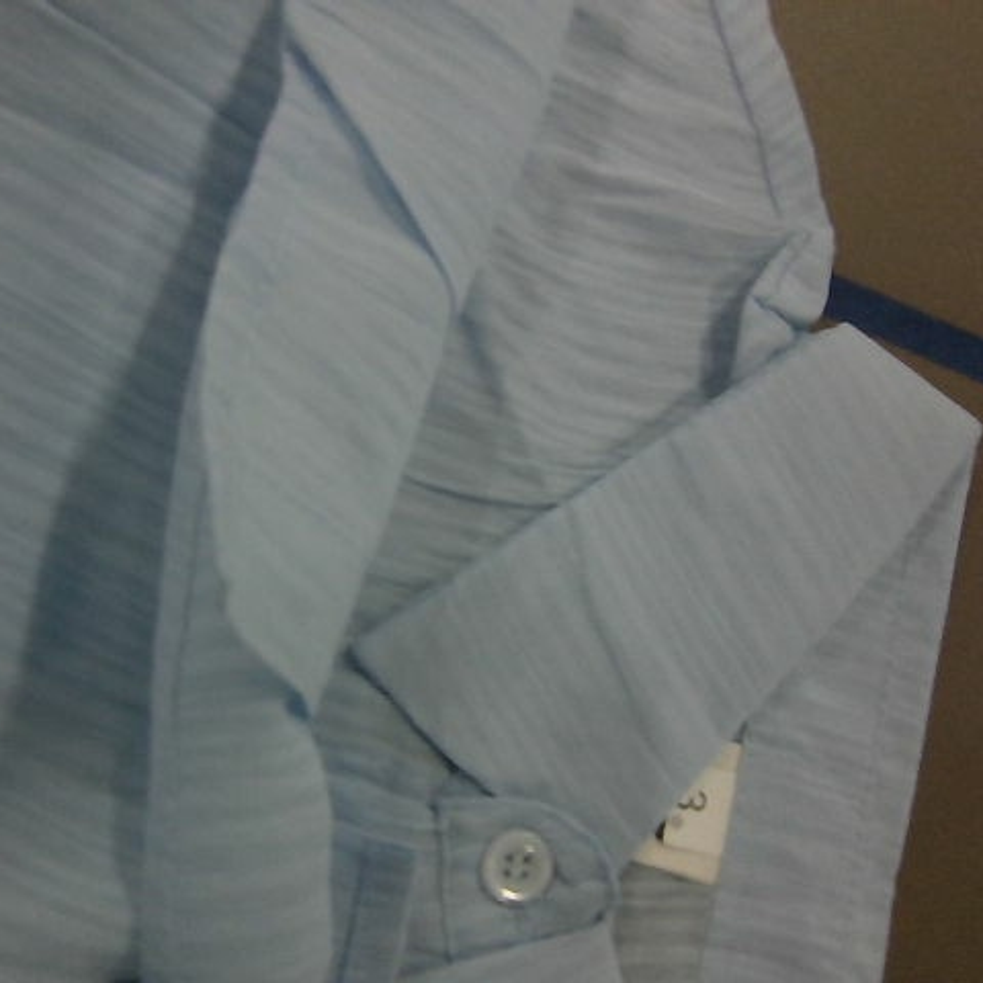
estimated 3D distance, the neck label at (689, 807) to the white button at (519, 865)	0.035 m
the white button grip opening	0.013 m
the neck label depth	0.172 m
